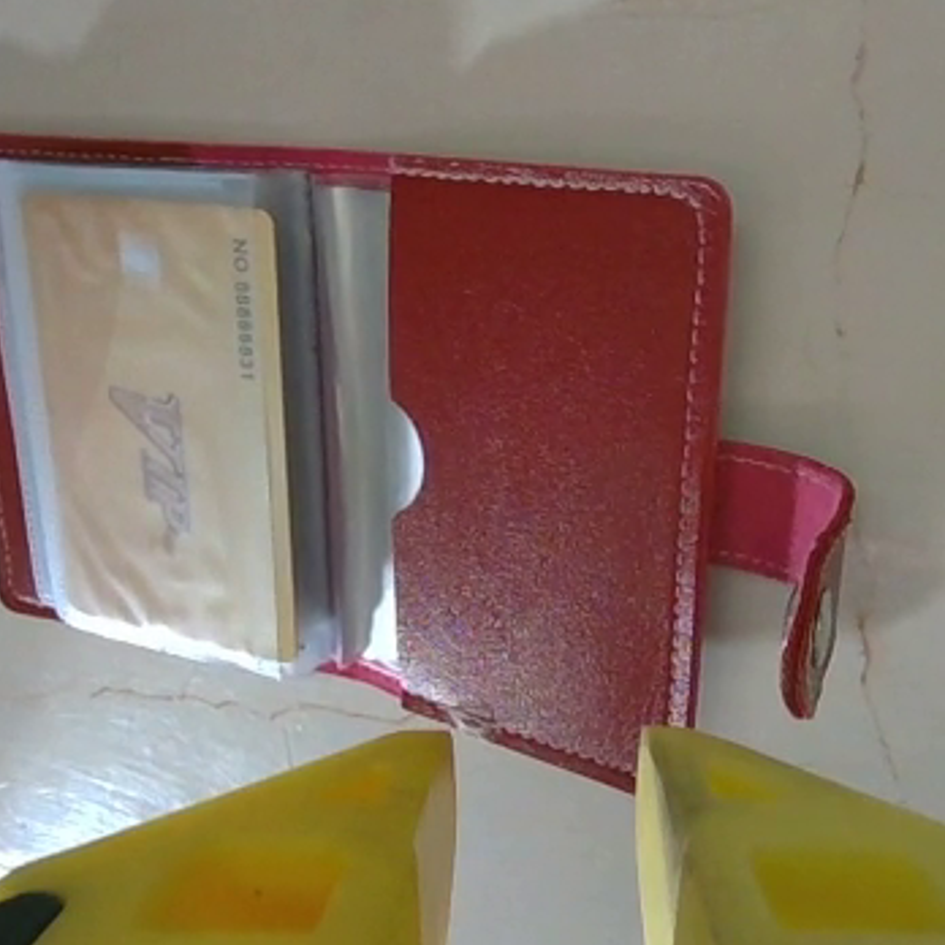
How big is the gap between the gripper tips and the tan-orange credit card located at column 169, row 427? No need to be exact.
Answer: Around 13 cm
